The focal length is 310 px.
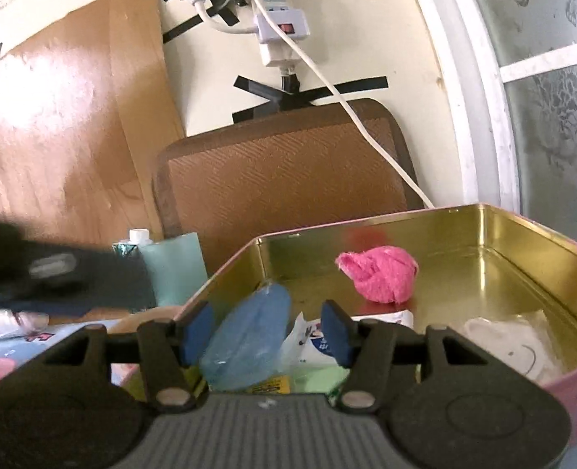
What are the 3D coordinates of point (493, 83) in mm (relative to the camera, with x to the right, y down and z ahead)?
(298, -214, 338)

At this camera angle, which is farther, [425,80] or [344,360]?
[425,80]

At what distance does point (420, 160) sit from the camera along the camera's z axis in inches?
17.03

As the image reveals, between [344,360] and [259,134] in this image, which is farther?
[259,134]

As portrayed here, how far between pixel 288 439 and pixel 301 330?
21.1 centimetres

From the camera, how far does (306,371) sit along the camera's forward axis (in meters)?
0.196

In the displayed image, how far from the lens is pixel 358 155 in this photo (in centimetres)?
40.0

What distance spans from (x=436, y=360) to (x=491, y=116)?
1.474ft

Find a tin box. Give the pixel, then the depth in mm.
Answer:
(524, 232), 246 mm

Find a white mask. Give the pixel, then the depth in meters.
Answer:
(512, 341), 0.169 meters

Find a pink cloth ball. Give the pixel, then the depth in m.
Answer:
(380,273), 0.285 m

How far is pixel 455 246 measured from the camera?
355mm

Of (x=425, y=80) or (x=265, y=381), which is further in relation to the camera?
(x=425, y=80)

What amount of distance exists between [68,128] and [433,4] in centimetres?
60.8

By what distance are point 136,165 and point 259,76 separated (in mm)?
223

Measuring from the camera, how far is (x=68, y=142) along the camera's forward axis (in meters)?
0.396

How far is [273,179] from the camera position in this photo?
40.5cm

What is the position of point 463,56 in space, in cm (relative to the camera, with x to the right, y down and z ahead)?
(26.6, -26.3, 35.5)

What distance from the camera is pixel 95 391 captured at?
1.95 inches

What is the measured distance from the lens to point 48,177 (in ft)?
1.346
